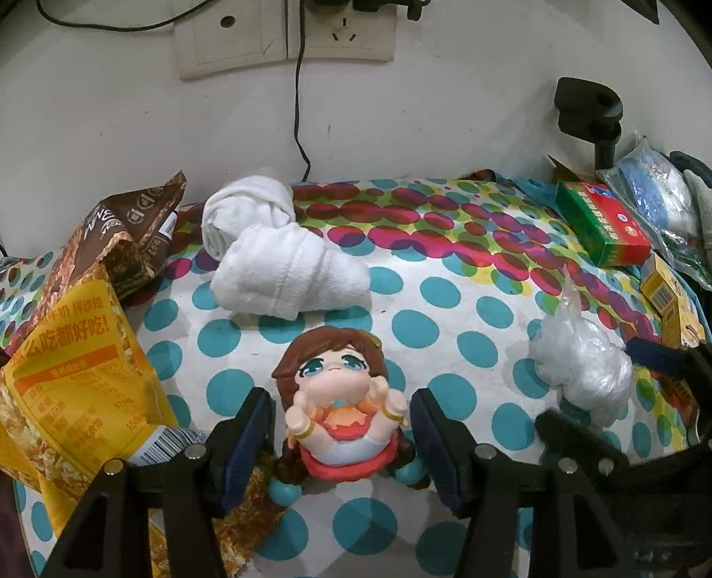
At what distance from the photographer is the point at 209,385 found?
12.3 cm

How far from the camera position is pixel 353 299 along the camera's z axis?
14.6cm

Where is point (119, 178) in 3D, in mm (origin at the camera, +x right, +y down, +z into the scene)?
(-214, -109, 194)

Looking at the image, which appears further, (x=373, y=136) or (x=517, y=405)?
(x=373, y=136)

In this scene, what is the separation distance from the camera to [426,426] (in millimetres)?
88

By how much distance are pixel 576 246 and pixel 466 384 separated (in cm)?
21.0

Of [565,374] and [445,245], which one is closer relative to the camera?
[565,374]

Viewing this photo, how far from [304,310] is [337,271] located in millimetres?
26

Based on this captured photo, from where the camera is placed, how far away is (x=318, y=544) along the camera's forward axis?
0.079 meters

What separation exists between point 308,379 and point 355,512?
0.193 ft

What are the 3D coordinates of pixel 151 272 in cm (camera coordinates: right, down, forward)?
(-12.1, -1.3, 14.5)

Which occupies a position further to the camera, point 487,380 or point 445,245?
point 445,245

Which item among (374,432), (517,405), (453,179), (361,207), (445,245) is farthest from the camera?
(453,179)

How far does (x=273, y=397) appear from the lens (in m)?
0.122

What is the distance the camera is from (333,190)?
0.827 ft

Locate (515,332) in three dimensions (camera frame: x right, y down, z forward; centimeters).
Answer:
(9.3, 2.4, 15.4)

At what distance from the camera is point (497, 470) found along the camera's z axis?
0.060 m

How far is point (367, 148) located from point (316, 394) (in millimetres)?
237

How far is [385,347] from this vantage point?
144mm

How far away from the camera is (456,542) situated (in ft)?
0.261

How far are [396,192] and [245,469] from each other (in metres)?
0.243

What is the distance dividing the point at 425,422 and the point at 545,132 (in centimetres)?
36.6

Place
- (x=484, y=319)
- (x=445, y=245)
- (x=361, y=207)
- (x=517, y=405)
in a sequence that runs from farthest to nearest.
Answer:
(x=361, y=207)
(x=445, y=245)
(x=484, y=319)
(x=517, y=405)
